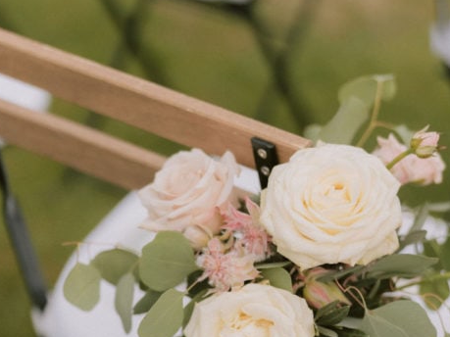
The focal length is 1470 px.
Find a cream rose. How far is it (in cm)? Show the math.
Position in the image: (331, 207)
Opposite edges: (261, 204), (400, 210)
Size in pixels = √((400 − 261)² + (210 − 204)²) = 139 px
Actual size ≈ 8.6 cm
Depth = focal length × actual size ÷ size in pixels = 1470 × 8.6 ÷ 139 = 90.9 cm
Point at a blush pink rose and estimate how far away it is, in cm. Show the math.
Position in the image: (190, 194)
Opposite edges: (150, 229), (233, 156)
Size in pixels = √((233 − 150)² + (229 − 156)²) = 111 px
Actual size ≈ 7.2 cm
Depth = focal length × actual size ÷ size in pixels = 1470 × 7.2 ÷ 111 = 95.4 cm
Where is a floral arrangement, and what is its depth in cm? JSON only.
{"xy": [308, 308], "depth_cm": 92.5}
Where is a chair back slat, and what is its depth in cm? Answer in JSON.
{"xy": [74, 144], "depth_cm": 116.2}
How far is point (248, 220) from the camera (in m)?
0.941
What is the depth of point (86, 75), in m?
0.995
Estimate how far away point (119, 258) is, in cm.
102.0
